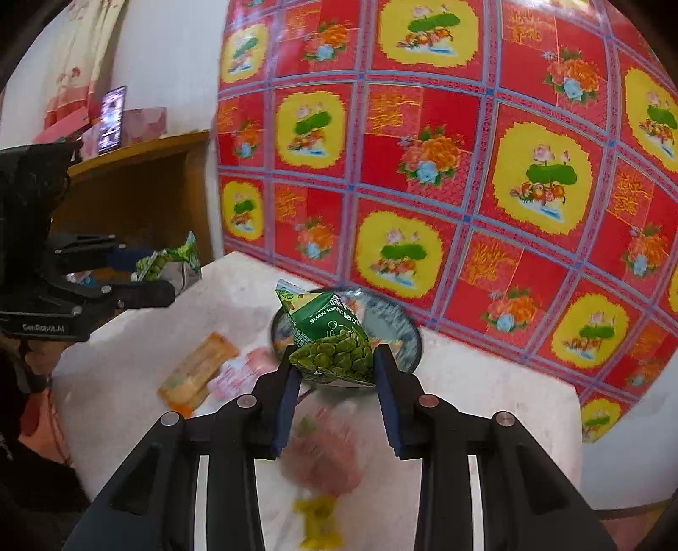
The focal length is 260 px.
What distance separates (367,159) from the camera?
0.934ft

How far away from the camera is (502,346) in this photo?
0.963 feet

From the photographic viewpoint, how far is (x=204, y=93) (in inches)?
14.07

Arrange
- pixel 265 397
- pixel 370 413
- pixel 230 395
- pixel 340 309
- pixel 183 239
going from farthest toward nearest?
1. pixel 183 239
2. pixel 370 413
3. pixel 230 395
4. pixel 340 309
5. pixel 265 397

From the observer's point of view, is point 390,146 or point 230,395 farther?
point 390,146

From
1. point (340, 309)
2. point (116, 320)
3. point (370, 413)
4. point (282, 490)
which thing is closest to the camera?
point (340, 309)

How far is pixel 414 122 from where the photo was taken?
0.23 m

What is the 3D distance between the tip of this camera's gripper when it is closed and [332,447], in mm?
77

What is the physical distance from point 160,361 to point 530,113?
0.48 meters

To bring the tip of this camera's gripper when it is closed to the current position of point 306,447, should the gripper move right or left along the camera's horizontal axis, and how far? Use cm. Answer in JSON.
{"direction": "left", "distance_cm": 2.3}

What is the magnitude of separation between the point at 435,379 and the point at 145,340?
0.35 m

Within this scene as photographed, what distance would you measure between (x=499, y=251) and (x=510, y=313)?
0.272 ft

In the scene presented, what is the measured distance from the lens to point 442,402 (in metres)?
0.08

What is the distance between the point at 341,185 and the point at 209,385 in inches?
10.92

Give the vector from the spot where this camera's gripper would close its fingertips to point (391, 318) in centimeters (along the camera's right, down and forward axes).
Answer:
(6.6, 0.7, 20.2)

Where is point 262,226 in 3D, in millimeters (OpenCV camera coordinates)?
(-134, -99, 430)

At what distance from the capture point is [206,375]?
215 millimetres

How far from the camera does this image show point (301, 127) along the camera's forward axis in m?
0.30

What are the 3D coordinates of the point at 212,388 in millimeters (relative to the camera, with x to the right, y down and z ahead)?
(-117, 95, 204)

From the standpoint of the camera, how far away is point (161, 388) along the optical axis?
0.629 feet

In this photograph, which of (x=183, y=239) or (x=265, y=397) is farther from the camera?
(x=183, y=239)

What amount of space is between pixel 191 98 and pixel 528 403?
76.7cm

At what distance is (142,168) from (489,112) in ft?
2.54

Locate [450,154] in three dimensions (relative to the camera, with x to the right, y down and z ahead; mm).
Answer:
(118, -138, 234)

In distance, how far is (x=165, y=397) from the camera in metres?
0.19

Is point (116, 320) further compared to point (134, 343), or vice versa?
point (116, 320)

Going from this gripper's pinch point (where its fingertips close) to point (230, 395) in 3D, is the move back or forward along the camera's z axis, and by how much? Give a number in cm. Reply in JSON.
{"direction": "forward", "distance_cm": 6.6}
